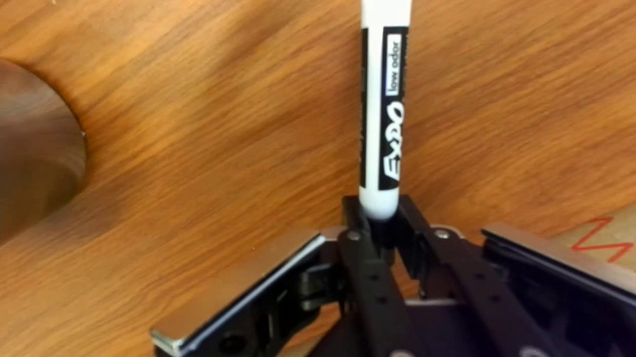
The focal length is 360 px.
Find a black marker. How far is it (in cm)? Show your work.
Position in the image: (385, 109)
Opposite edges: (362, 110), (404, 110)
Size in the image = 404 − 362 = 42 px
Physical size ≈ 1.6 cm
Depth = focal length × physical size ÷ size in the image = 360 × 1.6 ÷ 42 = 13.7 cm
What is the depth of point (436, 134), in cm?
19.2
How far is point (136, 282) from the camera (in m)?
0.231
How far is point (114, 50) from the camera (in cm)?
18.4
